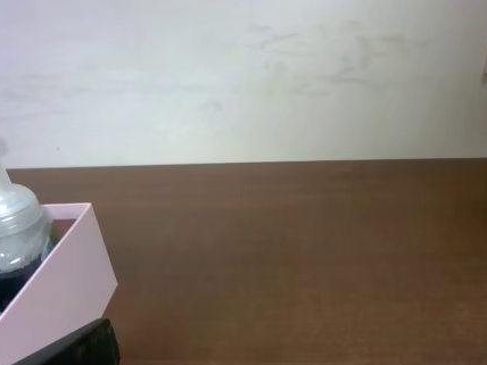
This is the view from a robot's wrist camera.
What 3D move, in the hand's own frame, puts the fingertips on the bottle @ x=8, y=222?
It's 19.7 cm left, 4.4 cm down and 14.9 cm forward.
